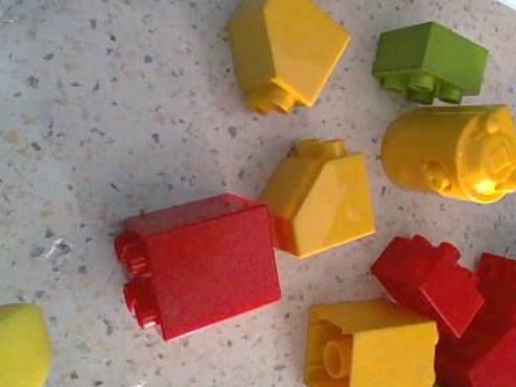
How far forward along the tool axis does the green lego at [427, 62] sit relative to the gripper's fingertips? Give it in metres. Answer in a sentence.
Depth-wise, along the approach, the green lego at [427, 62] lies in front of the fingers by 0.120 metres.

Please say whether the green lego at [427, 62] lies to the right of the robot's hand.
Yep.

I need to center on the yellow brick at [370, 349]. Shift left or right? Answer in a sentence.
Compared with the jaws, the yellow brick at [370, 349] is off to the right.

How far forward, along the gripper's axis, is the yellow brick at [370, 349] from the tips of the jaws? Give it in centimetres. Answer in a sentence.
Counting only the direction the gripper points, the yellow brick at [370, 349] is ahead of the jaw tips by 6.4 centimetres.

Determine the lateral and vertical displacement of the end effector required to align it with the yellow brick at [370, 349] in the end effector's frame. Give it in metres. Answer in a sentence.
The sideways and vertical offset from the gripper's axis to the yellow brick at [370, 349] is 0.023 metres right and 0.077 metres down.

